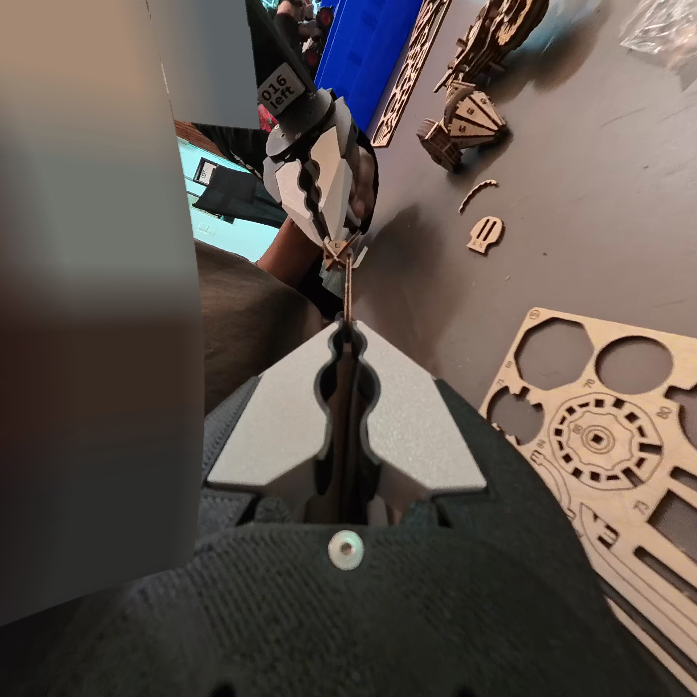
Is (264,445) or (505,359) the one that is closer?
(264,445)

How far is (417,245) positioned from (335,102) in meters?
0.134

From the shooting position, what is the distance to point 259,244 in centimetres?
425.8

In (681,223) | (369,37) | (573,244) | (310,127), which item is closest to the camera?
(681,223)

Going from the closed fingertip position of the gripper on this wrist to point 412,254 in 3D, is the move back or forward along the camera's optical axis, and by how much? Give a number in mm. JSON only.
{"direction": "forward", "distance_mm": 121}

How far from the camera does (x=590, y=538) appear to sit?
0.340 ft

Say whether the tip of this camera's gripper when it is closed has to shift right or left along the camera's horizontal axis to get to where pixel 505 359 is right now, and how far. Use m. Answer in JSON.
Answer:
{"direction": "right", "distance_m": 0.081}

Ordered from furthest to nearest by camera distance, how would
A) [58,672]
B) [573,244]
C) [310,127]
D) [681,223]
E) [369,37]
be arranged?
[369,37] → [310,127] → [573,244] → [681,223] → [58,672]

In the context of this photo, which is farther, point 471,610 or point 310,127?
point 310,127

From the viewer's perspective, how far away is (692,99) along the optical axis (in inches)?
4.43

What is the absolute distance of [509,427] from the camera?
144 mm

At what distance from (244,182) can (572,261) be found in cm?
163.5

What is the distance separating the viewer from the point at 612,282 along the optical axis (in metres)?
0.121

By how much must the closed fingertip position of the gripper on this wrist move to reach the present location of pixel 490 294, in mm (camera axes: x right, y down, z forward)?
(86, -18, 24)

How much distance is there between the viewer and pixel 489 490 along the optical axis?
6.4 cm

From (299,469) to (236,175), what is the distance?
5.680 feet

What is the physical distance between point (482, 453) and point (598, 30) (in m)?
0.237

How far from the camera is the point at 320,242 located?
209mm

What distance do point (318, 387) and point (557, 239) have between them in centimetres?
14.4

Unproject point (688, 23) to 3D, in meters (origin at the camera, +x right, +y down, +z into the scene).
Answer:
(0.139, -0.133, 0.119)

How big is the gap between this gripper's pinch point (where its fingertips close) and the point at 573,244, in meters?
0.114

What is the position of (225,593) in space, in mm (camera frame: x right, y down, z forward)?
(-19, 38, 45)

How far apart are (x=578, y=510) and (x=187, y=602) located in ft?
0.424

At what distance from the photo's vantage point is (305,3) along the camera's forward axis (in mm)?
1173

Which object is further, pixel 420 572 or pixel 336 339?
pixel 336 339

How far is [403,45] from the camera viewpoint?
46.5 cm

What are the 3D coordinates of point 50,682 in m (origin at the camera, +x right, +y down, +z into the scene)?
(-0.041, 0.045, 0.040)
